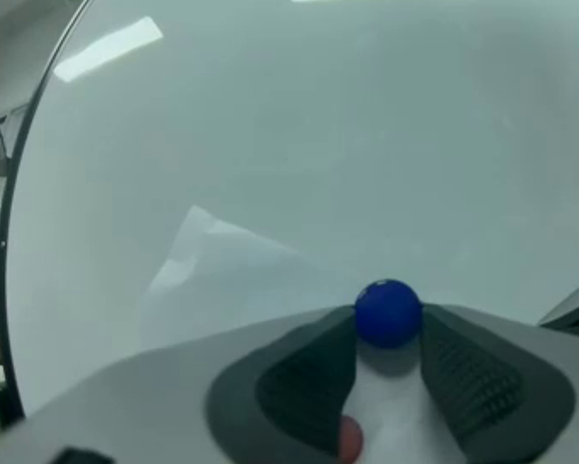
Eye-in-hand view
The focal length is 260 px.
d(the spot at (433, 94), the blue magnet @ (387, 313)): 119 mm
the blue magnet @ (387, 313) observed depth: 101 mm
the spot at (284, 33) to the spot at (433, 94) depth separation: 28 mm
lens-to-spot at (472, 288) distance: 97 mm
